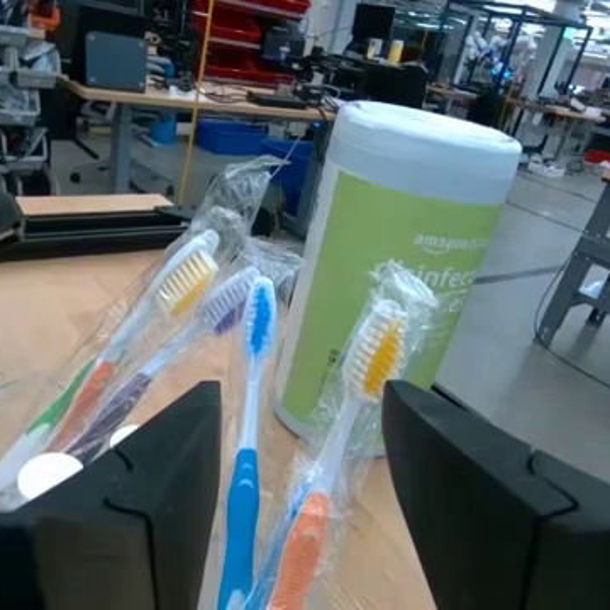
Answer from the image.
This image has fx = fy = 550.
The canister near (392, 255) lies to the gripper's right.
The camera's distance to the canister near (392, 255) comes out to 29.9 cm.
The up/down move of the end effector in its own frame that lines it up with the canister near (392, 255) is 2.2 cm down.
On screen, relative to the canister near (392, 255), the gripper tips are lower.
